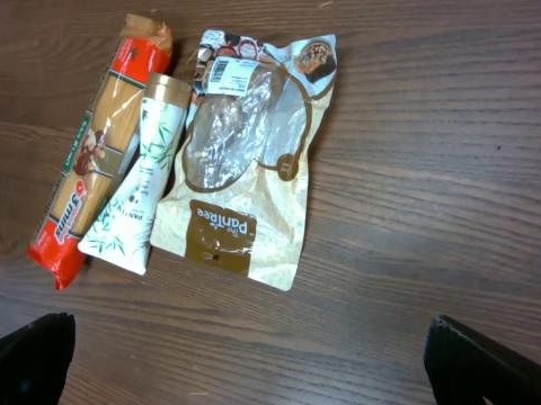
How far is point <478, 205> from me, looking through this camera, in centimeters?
It's 29.4 centimeters away.
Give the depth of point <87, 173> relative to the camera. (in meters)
Roughly 0.359 meters.
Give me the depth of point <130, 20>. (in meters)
0.363 meters, roughly.
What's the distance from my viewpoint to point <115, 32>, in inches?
Approximately 17.4 inches.
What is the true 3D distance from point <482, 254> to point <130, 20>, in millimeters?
It comes to 389 millimeters.
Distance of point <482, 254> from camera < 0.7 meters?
Yes.
